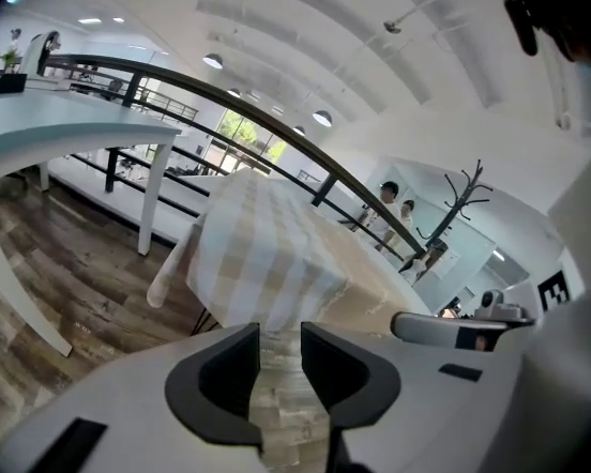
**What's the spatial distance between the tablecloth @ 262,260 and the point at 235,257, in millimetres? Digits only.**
40

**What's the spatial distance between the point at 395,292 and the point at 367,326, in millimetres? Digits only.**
150

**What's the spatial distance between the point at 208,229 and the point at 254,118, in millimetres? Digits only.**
851

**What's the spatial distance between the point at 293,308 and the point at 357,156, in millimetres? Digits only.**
4600

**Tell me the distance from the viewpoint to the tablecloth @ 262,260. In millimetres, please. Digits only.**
228

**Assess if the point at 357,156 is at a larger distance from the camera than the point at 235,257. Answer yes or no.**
Yes

